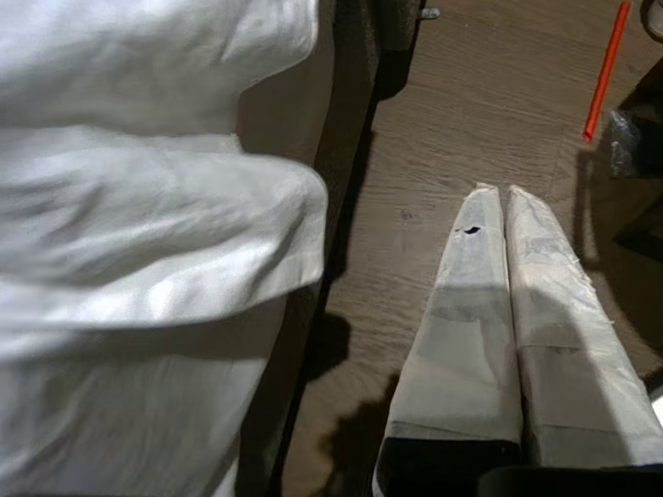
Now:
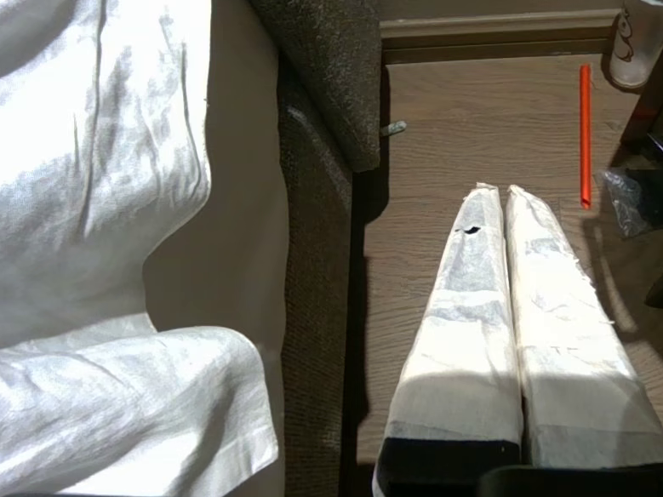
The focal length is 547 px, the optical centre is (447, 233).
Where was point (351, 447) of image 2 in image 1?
[324, 295]
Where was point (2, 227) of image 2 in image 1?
[175, 41]
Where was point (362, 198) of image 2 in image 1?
[384, 76]
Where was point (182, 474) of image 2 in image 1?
[259, 268]
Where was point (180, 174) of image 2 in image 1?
[295, 27]
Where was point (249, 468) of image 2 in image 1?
[299, 280]
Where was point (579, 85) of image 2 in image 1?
[614, 21]
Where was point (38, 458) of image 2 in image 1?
[176, 226]
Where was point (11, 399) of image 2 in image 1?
[168, 178]
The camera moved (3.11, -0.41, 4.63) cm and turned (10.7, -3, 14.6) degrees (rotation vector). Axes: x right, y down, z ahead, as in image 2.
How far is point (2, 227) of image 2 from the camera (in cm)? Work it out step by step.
In image 1: (175, 41)
Lens distortion: small
With the camera's turn undone = (175, 41) rotated by (-10.7, 3, -14.6) degrees = (194, 218)
Disparity in x = 194 - 2 = 192 px
Pixels from centre = 194 - 447 = -253 px
Depth = (focal length * move right - pixels from centre * move ahead) / disparity = (547 * 3.11 - (-253) * 4.63) / 192 = (1701.17 - (-1171.39)) / 192 = 2872.56 / 192 = 15.0 cm
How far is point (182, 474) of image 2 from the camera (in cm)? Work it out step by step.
In image 1: (259, 268)
Lens distortion: small
With the camera's turn undone = (259, 268) rotated by (-10.7, 3, -14.6) degrees = (312, 415)
Disparity in x = 312 - 182 = 130 px
Pixels from centre = 312 - 447 = -135 px
Depth = (focal length * move right - pixels from centre * move ahead) / disparity = (547 * 3.11 - (-135) * 4.63) / 130 = (1701.17 - (-625.05)) / 130 = 2326.22 / 130 = 17.9 cm
